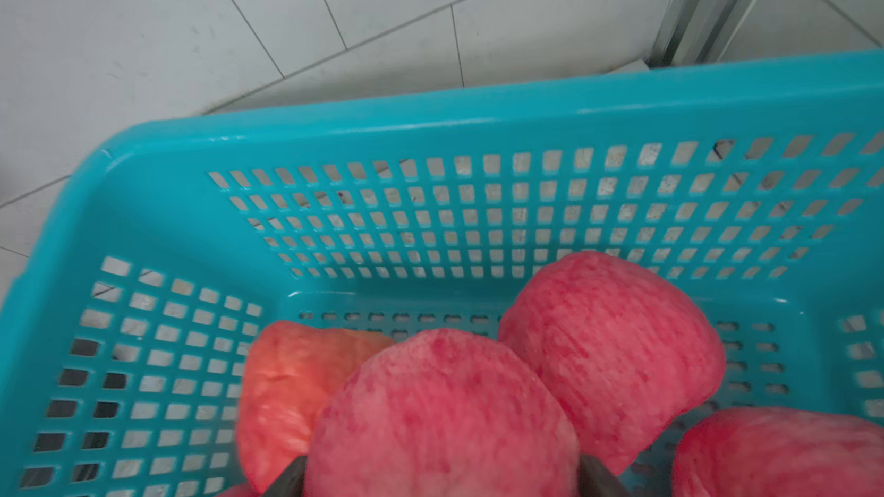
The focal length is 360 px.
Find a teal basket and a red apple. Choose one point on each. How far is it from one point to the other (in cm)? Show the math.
Teal basket: at (775, 182), depth: about 13.3 cm
Red apple: at (442, 463), depth: about 7.2 cm
Gap across the image: about 14.0 cm
Depth gap = 13.3 - 7.2 = 6.1 cm
Distance = sqrt(gap across the image^2 + depth gap^2) = sqrt(14.0^2 + 6.1^2) = 15.3 cm
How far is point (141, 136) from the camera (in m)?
0.148
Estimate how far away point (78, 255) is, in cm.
13.9
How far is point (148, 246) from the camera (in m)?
0.161
